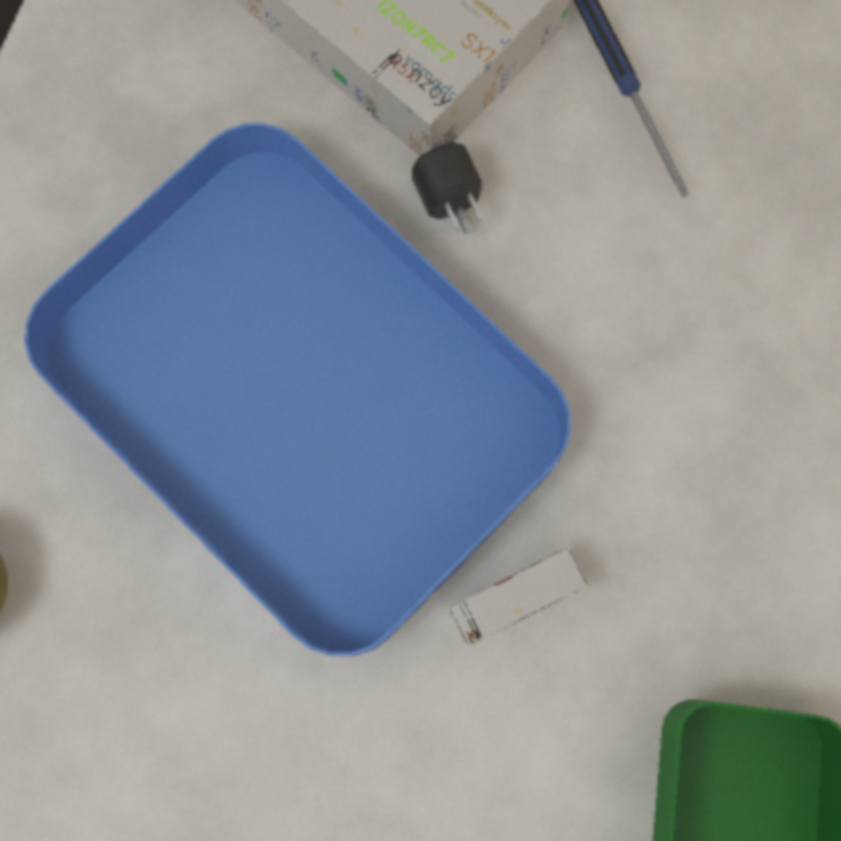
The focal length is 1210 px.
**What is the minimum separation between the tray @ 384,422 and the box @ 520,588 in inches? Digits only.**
0.4

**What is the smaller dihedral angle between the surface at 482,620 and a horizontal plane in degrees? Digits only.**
0

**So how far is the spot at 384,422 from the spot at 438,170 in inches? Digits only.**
5.1

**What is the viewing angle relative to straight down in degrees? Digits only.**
11

